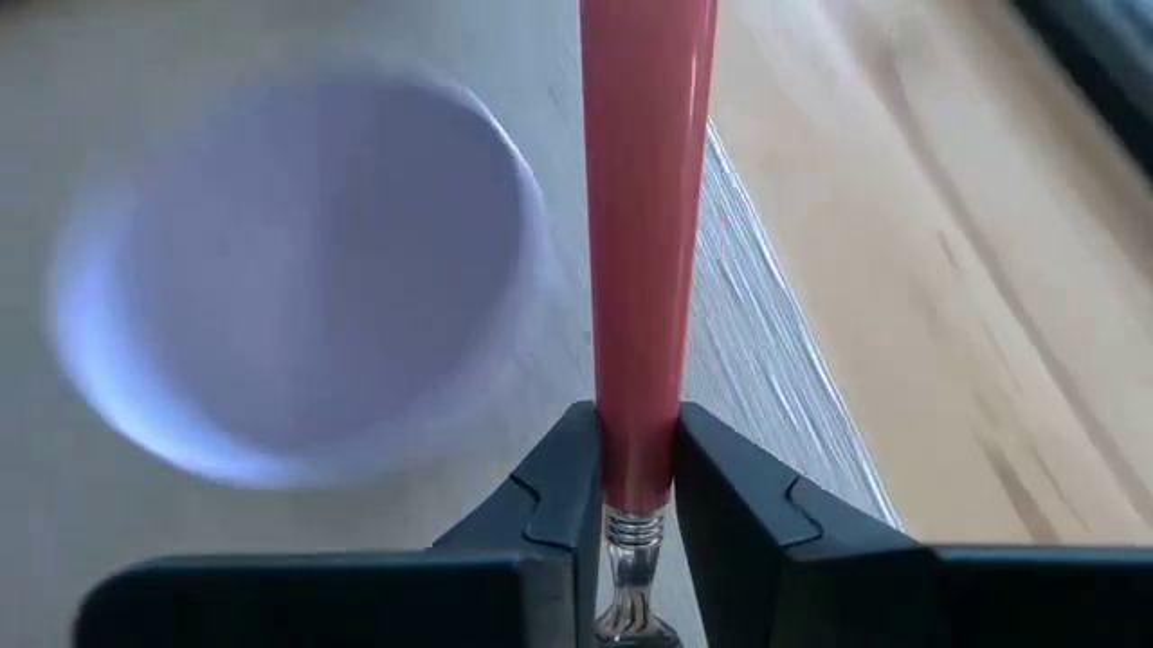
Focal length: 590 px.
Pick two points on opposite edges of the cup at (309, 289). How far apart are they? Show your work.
Physical size ≈ 14.8 cm
Edge pixels: (113, 427), (515, 146)
Size in the image = sqrt((515 - 113)^2 + (427 - 146)^2) = 490 px
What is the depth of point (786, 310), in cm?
25.7
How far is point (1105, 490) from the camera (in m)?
0.227
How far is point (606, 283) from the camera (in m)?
0.081
